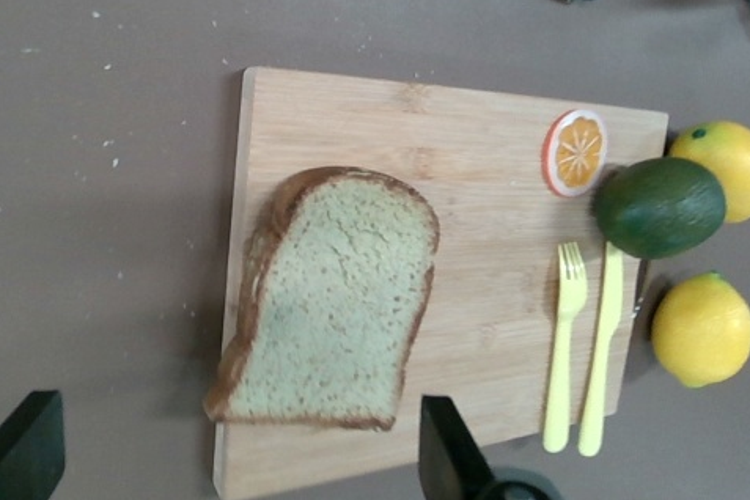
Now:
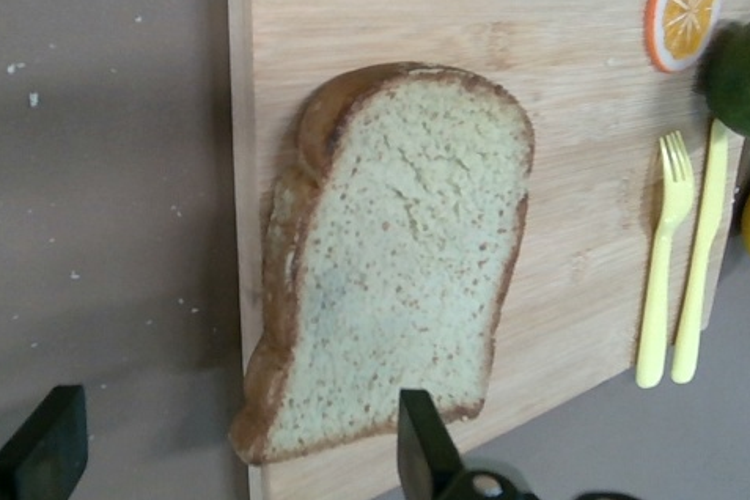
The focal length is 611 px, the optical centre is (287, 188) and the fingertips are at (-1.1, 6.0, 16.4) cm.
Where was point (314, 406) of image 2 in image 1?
[263, 388]
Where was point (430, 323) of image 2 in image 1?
[353, 346]
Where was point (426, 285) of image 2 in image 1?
[352, 318]
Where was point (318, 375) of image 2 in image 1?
[268, 365]
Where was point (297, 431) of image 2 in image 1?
[249, 404]
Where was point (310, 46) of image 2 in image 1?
[287, 150]
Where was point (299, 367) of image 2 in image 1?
[255, 357]
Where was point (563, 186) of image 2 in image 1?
[473, 269]
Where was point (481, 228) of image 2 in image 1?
[396, 285]
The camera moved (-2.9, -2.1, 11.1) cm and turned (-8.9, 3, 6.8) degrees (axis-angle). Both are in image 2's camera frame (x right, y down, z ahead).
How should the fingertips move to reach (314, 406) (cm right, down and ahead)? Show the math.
Match in image 1: (263, 388)
Lens distortion: small
Without the rotation = (263, 388) rotated by (8.9, -3, -6.8) degrees = (250, 291)
Shift in y = 291 - 406 = -115 px
Pixels from centre = 291 - 188 = 103 px
Depth = (focal length * move down - pixels from centre * move ahead) / shift = (611 * (-2.1) - 103 * 11.1) / (-115) = (-1283.1 - 1143.3) / (-115) = -2426.4 / (-115) = 21.1 cm
Right of the camera = (x - centre x) * depth / focal length = (314 - 287) * 21.1 / 611 = 0.9 cm
Down from the camera = (y - centre y) * depth / focal length = (406 - 188) * 21.1 / 611 = 7.5 cm
From the fingertips = (right, down, depth) - fingertips = (0.9, 7.5, 21.1) - (-1.1, 6.0, 16.4) = (2.0, 1.5, 4.7) cm
Between the fingers? no
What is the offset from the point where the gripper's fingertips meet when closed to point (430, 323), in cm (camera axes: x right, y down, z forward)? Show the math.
Match in image 1: (353, 346)
Lens distortion: small
Without the rotation = (353, 346) rotated by (8.9, -3, -6.8) degrees = (332, 241)
Shift in x = 332 - 430 = -98 px
Pixels from centre = 332 - 287 = 45 px
Depth = (focal length * move right - pixels from centre * move ahead) / shift = (611 * (-2.9) - 45 * 11.1) / (-98) = (-1771.9 - 499.5) / (-98) = -2271.4 / (-98) = 23.2 cm
Right of the camera = (x - centre x) * depth / focal length = (430 - 287) * 23.2 / 611 = 5.4 cm
Down from the camera = (y - centre y) * depth / focal length = (323 - 188) * 23.2 / 611 = 5.1 cm
From the fingertips = (right, down, depth) - fingertips = (5.4, 5.1, 23.2) - (-1.1, 6.0, 16.4) = (6.5, -0.9, 6.8) cm
Between the fingers? no
